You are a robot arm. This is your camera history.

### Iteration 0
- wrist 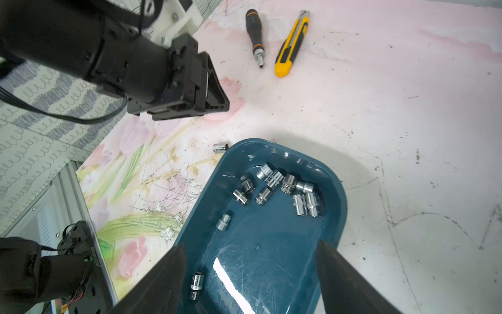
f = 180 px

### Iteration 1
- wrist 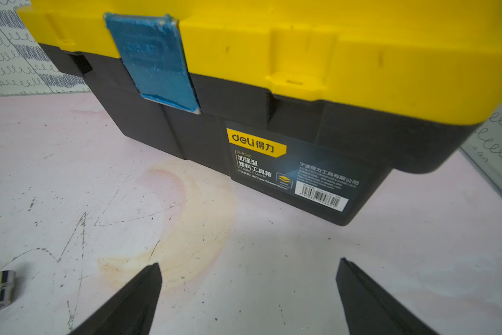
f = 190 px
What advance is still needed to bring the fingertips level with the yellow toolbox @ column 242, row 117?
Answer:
6.5 cm forward.
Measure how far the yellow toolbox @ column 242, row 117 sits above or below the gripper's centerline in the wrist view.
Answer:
You need 5.8 cm up.
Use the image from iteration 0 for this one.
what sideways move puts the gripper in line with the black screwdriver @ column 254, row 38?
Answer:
Should be 0.9 cm to the right.
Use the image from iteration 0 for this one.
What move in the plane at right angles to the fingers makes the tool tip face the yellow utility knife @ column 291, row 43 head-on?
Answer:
8.4 cm to the right and 11.5 cm up, then it's aligned.
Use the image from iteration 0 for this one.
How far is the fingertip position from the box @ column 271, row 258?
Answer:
The gap is 17.1 cm.
